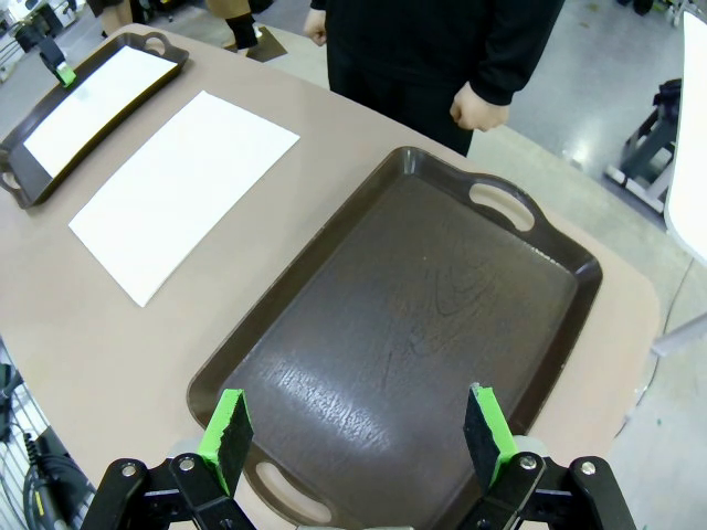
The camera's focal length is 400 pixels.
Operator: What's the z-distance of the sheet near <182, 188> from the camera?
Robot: The camera is 480 millimeters from the sheet near <182, 188>.
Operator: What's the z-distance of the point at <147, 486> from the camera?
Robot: The camera is 80 millimeters from the point at <147, 486>.
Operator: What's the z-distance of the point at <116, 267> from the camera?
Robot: The camera is 439 millimeters from the point at <116, 267>.
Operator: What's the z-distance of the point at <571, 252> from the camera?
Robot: The camera is 405 millimeters from the point at <571, 252>.
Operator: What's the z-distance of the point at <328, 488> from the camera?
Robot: The camera is 332 millimeters from the point at <328, 488>.
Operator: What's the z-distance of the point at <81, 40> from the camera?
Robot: The camera is 2517 millimeters from the point at <81, 40>.
